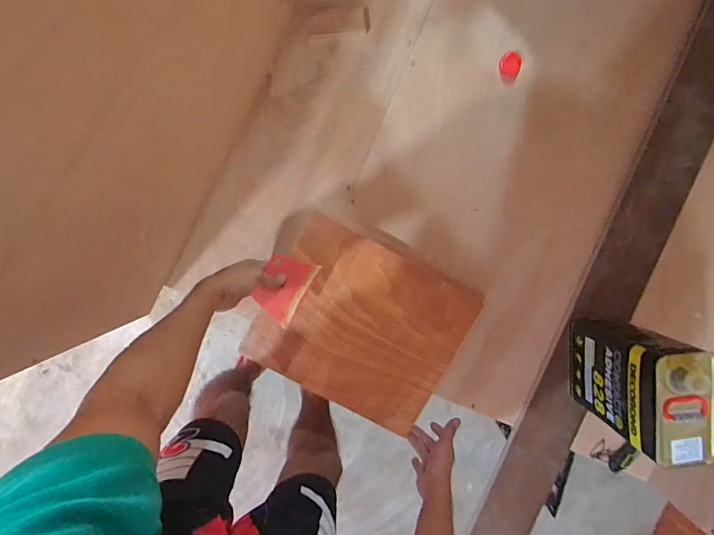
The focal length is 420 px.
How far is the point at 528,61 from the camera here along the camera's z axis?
77.0 centimetres

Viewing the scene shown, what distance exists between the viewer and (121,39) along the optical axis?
1.298ft

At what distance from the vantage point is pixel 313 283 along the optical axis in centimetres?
76.7

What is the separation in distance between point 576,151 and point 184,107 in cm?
67.1

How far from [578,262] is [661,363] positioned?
0.27m

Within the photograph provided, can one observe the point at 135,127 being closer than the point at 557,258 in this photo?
Yes

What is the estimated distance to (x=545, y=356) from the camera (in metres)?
0.82

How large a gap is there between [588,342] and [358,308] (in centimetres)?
41.5

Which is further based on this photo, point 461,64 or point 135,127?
point 461,64

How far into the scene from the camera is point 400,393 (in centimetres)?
80.4

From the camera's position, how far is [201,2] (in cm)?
48.5

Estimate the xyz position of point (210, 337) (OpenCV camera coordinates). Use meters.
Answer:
(-0.416, 0.199, 1.222)

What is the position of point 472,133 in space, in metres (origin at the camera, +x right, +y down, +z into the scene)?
(0.218, -0.250, 0.779)

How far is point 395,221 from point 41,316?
0.56 meters

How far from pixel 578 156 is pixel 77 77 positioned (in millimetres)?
771

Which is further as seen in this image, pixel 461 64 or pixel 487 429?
pixel 487 429

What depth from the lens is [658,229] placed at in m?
0.79

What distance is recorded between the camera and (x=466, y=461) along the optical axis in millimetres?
1290

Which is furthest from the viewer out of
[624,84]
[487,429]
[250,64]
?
[487,429]

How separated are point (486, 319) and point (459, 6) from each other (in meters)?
0.59

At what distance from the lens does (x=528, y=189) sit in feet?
2.55

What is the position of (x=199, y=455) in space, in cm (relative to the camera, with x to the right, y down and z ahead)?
(-22.4, 27.2, 61.6)

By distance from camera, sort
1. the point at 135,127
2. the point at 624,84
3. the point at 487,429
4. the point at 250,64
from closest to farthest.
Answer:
the point at 135,127 → the point at 250,64 → the point at 624,84 → the point at 487,429
